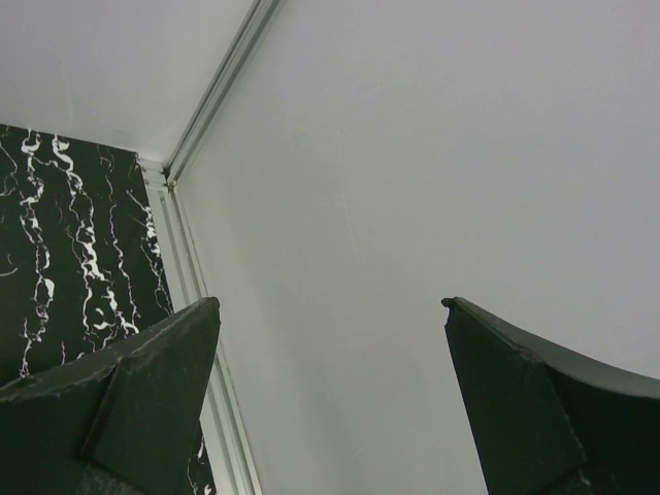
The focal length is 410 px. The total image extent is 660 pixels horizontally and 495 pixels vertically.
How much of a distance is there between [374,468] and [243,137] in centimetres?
48.9

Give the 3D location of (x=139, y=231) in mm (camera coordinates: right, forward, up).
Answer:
(-305, 631, 32)

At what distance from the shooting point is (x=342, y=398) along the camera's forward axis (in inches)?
18.36

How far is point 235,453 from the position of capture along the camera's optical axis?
560 mm

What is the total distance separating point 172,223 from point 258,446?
0.392m

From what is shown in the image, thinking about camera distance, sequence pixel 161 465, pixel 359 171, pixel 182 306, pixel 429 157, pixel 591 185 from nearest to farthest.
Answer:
pixel 161 465 < pixel 591 185 < pixel 429 157 < pixel 359 171 < pixel 182 306

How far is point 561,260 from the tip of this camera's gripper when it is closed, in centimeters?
24.0

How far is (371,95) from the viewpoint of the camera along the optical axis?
450mm

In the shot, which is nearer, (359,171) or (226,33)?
(359,171)

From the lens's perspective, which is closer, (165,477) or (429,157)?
(165,477)

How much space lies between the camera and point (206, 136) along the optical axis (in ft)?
2.313

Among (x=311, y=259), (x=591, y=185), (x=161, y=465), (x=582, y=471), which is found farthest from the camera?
(x=311, y=259)

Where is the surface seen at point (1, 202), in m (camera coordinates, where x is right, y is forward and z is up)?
(-0.437, 0.525, 0.065)

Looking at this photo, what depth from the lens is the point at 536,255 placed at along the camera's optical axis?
0.323 metres

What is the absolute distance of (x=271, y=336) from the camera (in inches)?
22.16

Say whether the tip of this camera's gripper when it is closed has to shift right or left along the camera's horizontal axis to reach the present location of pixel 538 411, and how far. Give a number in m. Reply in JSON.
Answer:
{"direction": "right", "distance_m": 0.043}

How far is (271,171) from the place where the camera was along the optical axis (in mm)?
574

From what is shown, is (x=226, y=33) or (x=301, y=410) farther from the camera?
(x=226, y=33)

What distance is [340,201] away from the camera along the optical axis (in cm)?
47.9

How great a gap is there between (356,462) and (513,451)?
1.322 feet

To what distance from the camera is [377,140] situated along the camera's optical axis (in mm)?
442

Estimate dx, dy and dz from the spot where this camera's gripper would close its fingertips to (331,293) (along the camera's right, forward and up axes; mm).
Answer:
(-1, 336, -30)

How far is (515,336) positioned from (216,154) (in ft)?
2.164

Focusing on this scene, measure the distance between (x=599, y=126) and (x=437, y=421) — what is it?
0.284 m

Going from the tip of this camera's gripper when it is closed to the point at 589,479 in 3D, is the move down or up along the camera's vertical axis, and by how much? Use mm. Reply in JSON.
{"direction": "down", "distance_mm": 19}

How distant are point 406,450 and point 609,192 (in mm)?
296

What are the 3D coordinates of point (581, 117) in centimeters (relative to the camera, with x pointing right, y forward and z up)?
(18.7, 30.3, 10.2)
